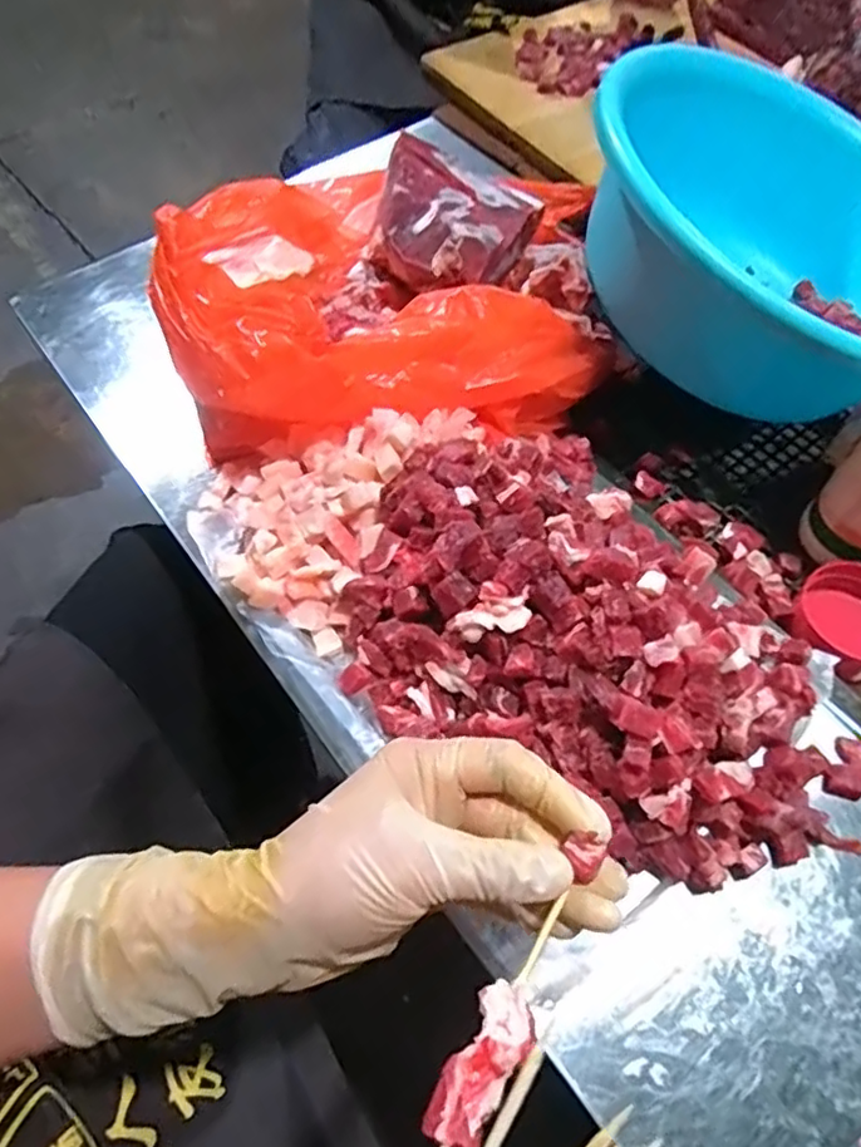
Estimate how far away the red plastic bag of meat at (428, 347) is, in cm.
49.5
